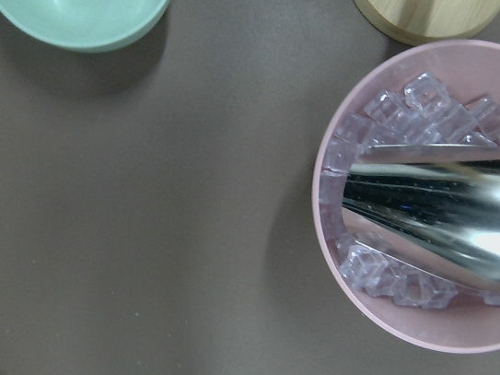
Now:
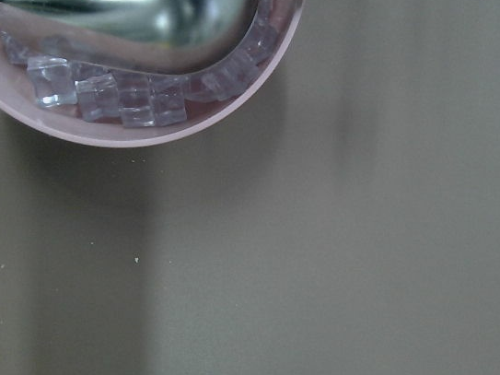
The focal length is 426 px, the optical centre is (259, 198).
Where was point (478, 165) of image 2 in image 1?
out of view
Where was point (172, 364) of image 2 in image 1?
out of view
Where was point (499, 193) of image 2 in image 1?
out of view
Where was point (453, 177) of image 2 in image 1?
out of view
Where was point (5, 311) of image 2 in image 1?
[150, 364]
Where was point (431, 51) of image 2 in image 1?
out of view
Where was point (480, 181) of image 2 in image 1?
out of view
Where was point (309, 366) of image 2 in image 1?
out of view
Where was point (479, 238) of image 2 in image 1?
out of view
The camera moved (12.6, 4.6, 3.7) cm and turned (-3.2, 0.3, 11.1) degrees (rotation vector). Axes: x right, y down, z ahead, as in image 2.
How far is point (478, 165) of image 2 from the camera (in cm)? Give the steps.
Match in image 1: out of view, so can't triangulate
Depth by eye ~ 33.7 cm
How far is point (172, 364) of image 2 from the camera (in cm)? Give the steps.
Match in image 1: out of view, so can't triangulate
Depth by eye ~ 33.1 cm
